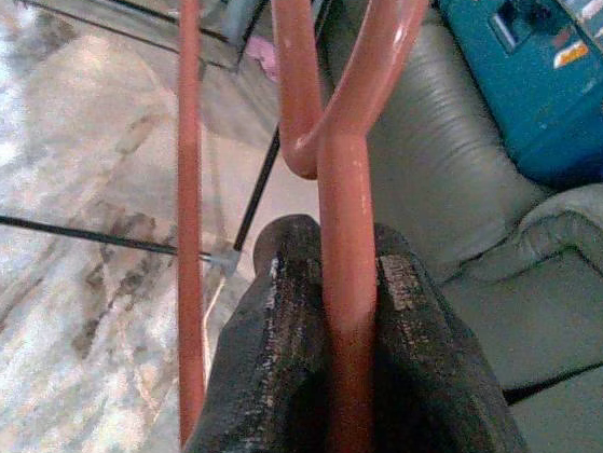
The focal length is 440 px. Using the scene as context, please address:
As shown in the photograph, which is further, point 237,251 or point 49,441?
point 237,251

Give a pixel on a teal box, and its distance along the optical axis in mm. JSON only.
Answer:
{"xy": [547, 64], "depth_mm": 658}

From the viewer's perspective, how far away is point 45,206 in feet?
2.576

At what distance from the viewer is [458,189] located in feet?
2.338

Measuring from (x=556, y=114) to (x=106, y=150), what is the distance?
2.717 feet

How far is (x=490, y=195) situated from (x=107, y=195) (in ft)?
2.288

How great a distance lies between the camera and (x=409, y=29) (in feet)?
0.213

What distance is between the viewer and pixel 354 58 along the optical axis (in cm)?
6.7

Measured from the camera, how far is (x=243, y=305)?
68mm

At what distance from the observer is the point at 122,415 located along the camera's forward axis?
656mm

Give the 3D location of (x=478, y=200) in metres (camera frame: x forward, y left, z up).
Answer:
(0.686, -0.275, 0.041)

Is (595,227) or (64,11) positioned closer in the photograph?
(595,227)

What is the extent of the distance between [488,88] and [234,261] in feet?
1.871

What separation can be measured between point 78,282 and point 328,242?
30.68 inches

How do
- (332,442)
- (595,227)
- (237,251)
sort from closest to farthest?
(332,442), (595,227), (237,251)

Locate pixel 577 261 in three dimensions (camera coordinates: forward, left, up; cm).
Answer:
(58.9, -36.6, -4.6)

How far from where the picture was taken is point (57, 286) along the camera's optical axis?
718mm

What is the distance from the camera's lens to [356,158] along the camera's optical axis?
66 mm

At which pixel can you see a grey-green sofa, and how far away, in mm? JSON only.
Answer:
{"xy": [462, 215], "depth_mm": 700}
